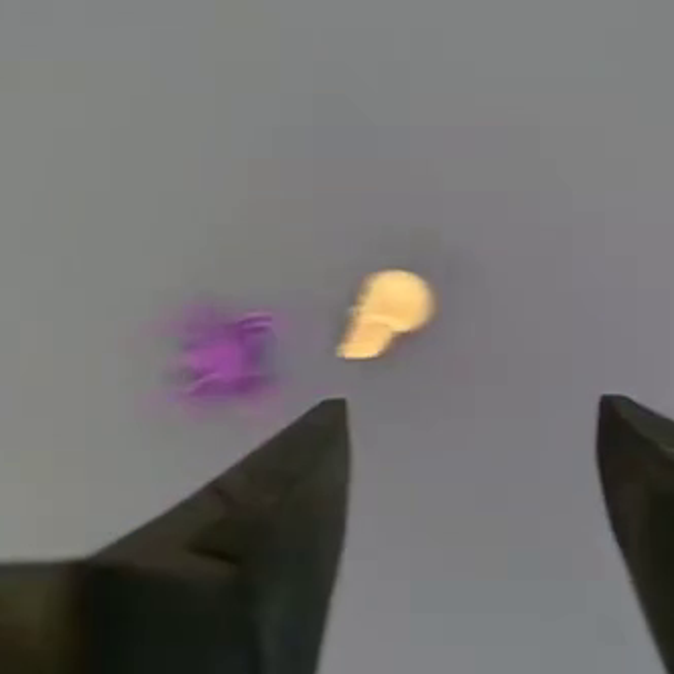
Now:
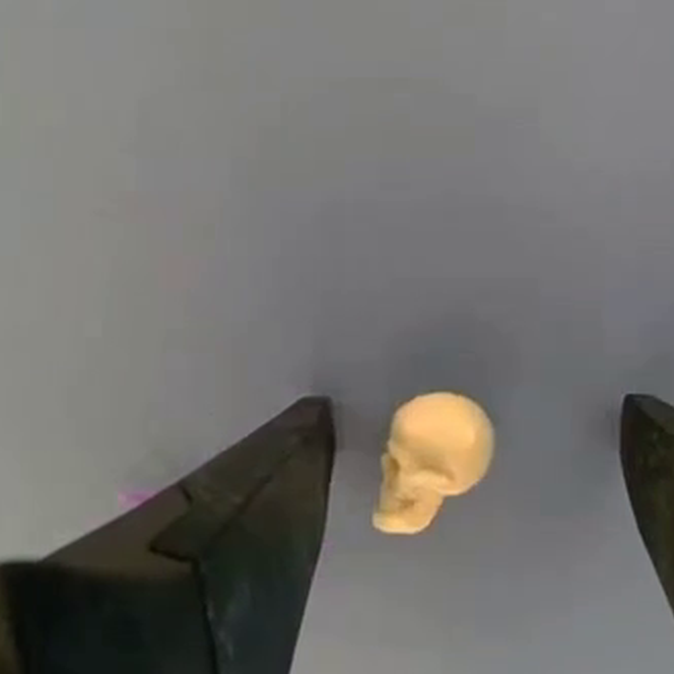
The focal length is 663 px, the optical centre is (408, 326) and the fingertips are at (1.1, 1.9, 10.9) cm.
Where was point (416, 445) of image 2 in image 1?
[375, 299]
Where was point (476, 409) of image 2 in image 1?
[423, 282]
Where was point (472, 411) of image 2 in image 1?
[420, 284]
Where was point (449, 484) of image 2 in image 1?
[399, 322]
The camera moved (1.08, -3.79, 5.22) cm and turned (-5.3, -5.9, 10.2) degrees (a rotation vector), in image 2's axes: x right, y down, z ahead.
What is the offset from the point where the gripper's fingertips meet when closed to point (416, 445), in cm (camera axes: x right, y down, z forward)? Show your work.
Same point in image 1: (375, 299)
Lens distortion: small
Without the rotation = (375, 299) rotated by (5.3, 5.9, -10.2) degrees = (433, 238)
Shift in y = 238 - 445 = -207 px
Pixels from centre = 238 - 326 = -88 px
Depth = (focal length · move down - pixels from centre · move ahead) / shift = (663 · (-3.79) - (-88) · 5.22) / (-207) = (-2512.77 - (-459.36)) / (-207) = -2053.41 / (-207) = 9.9 cm
Right of the camera = (x - centre x) · depth / focal length = (416 - 408) · 9.9 / 663 = 0.1 cm
Down from the camera = (y - centre y) · depth / focal length = (445 - 326) · 9.9 / 663 = 1.8 cm
Offset = (right, down, depth) - fingertips = (0.1, 1.8, 9.9) - (1.1, 1.9, 10.9) = (-1.0, -0.1, -1.0) cm
Between the fingers? yes
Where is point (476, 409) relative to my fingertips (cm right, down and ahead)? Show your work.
Same point in image 1: (423, 282)
Lens distortion: small
Without the rotation = (423, 282) rotated by (5.3, 5.9, -10.2) degrees = (478, 211)
Shift in y = 211 - 409 = -198 px
Pixels from centre = 211 - 326 = -115 px
Depth = (focal length · move down - pixels from centre · move ahead) / shift = (663 · (-3.79) - (-115) · 5.22) / (-198) = (-2512.77 - (-600.3)) / (-198) = -1912.47 / (-198) = 9.7 cm
Right of the camera = (x - centre x) · depth / focal length = (476 - 408) · 9.7 / 663 = 1.0 cm
Down from the camera = (y - centre y) · depth / focal length = (409 - 326) · 9.7 / 663 = 1.2 cm
Offset = (right, down, depth) - fingertips = (1.0, 1.2, 9.7) - (1.1, 1.9, 10.9) = (-0.1, -0.7, -1.2) cm
Between the fingers? maybe
